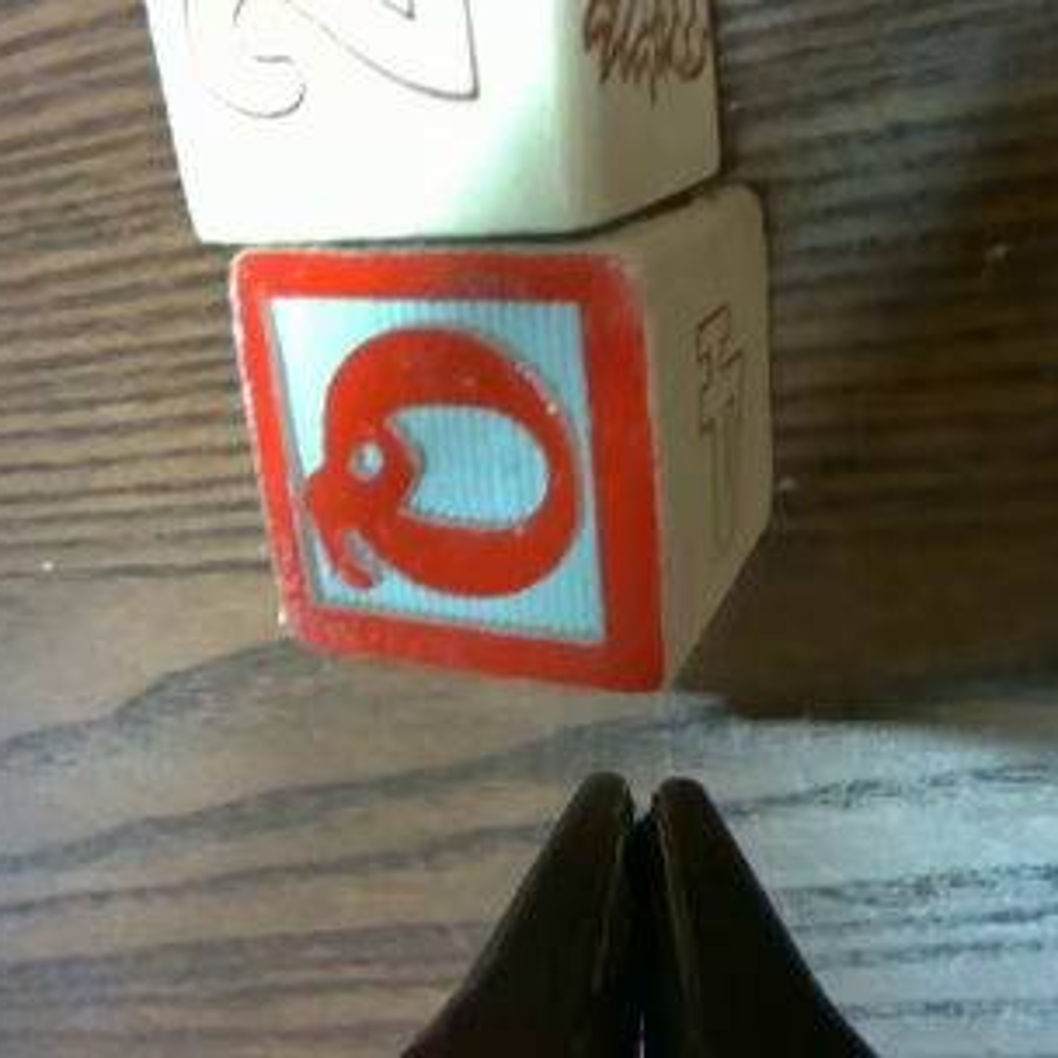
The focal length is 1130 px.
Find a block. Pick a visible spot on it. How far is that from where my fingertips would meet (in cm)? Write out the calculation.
Where the fingertips would meet: at (634, 842), depth ≈ 9.5 cm
Block: at (502, 391), depth ≈ 7.1 cm
Ahead = object depth - fingertip depth = 7.1 - 9.5 = -2.4 cm
Right of the fingertips ≈ -0.8 cm
Down from the fingertips ≈ -3.7 cm
Total distance = √(ahead² + right² + down²) = √((-2.4)² + (-0.8)² + (-3.7)²) = 4.5 cm
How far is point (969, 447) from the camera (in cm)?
9.3
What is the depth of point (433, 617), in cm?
7.8
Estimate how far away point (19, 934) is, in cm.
15.9
